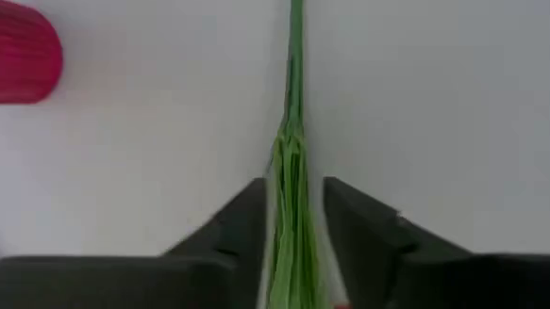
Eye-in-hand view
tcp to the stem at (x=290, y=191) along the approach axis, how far About 3.8 centimeters.
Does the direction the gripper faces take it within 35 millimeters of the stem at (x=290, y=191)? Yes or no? Yes.
